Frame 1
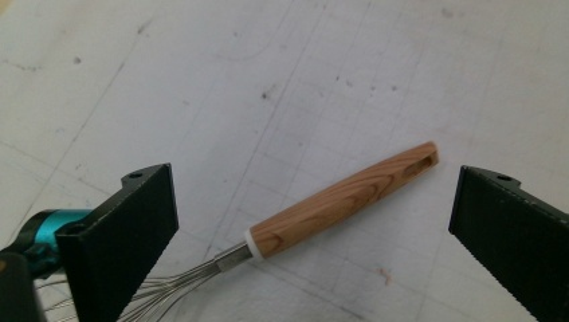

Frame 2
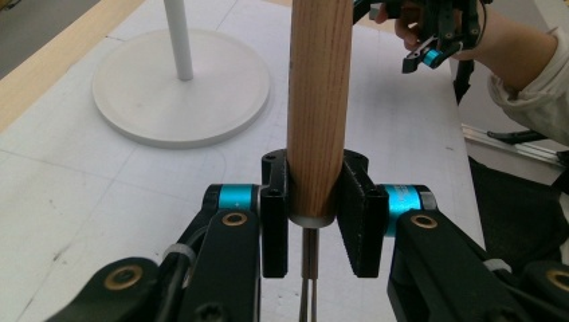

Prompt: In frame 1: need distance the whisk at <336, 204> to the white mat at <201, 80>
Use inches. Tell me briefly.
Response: Just about 5.1 inches.

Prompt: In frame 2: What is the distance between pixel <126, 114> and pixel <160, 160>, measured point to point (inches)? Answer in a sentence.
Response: It's about 2.6 inches.

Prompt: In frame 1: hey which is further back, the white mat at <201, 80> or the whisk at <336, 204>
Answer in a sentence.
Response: The white mat, it's more distant.

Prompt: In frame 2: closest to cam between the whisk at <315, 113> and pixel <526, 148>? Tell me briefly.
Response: the whisk at <315, 113>

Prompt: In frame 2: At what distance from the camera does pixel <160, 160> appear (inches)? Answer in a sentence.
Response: That's 11.7 inches.

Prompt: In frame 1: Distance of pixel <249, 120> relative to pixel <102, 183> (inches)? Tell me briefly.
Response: Straight line: 4.2 inches.

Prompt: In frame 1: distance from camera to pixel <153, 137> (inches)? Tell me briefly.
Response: 7.8 inches, roughly.

